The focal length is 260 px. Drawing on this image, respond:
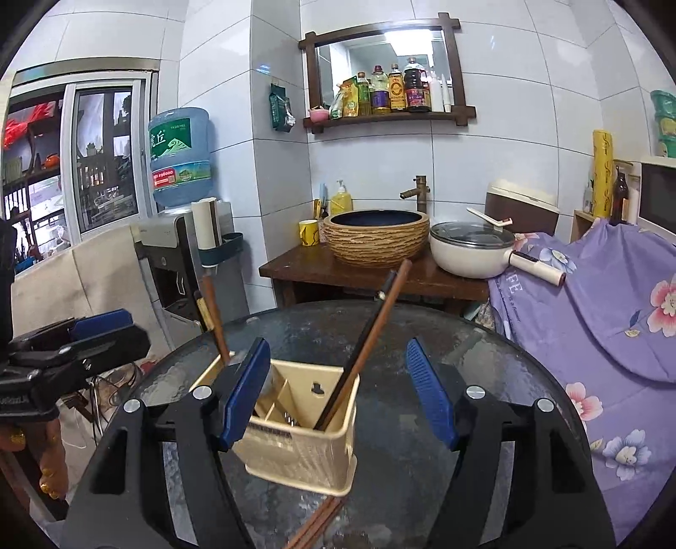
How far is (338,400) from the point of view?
0.684 feet

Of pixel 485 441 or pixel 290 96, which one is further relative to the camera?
pixel 290 96

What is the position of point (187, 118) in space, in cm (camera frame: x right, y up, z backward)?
(-55.2, 56.6, -71.5)

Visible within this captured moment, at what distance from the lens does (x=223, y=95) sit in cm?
80.5

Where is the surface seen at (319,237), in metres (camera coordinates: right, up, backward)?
(-0.083, 0.164, -1.187)

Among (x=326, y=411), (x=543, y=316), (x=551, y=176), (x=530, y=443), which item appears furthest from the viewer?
(x=551, y=176)

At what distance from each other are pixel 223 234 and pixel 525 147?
132.4cm

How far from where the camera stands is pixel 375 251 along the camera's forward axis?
798 millimetres

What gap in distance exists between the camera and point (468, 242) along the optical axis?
2.145 ft

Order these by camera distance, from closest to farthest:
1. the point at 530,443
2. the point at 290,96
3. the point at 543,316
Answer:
the point at 530,443 < the point at 543,316 < the point at 290,96

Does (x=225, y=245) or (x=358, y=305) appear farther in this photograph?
(x=225, y=245)

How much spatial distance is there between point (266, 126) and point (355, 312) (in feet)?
2.627

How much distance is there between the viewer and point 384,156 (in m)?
1.067

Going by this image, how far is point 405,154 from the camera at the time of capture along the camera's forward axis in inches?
40.48

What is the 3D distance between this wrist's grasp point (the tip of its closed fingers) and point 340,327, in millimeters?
439

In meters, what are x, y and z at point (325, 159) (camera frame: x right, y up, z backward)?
(-0.059, 0.548, -1.179)

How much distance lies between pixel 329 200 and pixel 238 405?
4.037 feet

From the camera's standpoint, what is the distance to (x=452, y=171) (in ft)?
3.196

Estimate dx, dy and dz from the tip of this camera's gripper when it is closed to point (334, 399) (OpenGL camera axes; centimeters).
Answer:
(-0.4, -7.4, -8.0)

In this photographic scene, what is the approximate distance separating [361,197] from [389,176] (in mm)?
171

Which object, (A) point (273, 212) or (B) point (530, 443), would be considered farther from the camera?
(A) point (273, 212)

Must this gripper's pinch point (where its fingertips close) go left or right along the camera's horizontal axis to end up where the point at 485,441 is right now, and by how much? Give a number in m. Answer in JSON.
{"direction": "right", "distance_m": 0.039}

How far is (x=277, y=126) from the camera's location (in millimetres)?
907

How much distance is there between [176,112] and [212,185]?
0.354 meters

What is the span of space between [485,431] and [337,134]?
1264 mm

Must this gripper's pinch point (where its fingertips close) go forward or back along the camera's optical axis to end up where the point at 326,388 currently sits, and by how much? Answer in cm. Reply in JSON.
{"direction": "forward", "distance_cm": 9.7}

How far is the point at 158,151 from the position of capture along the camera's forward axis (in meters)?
0.717
